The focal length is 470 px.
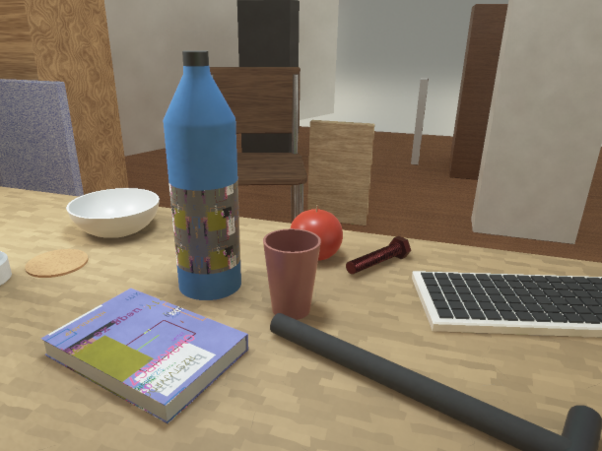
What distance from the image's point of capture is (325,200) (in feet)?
8.675

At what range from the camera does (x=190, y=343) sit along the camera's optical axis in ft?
1.666

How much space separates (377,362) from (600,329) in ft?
0.938

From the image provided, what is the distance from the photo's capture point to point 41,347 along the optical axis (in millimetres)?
530

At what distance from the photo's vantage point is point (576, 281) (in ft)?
2.191

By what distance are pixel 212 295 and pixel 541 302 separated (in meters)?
0.422

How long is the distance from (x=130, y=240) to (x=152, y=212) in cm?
6.1

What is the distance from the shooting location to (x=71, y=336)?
51.3 cm

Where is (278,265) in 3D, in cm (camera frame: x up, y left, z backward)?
(-4.7, 2.7, -55.6)

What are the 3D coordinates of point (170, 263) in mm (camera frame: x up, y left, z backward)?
(-59, 202, -724)

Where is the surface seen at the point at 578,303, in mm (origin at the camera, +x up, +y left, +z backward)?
(-99, -349, -612)

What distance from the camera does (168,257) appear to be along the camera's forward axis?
742 millimetres

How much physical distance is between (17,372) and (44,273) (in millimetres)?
221

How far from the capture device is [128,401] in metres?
0.456

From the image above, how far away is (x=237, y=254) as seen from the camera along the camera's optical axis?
63.9 centimetres

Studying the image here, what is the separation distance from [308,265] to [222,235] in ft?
0.400

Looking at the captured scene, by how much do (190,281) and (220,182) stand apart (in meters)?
0.143

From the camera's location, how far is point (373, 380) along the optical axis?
490 mm
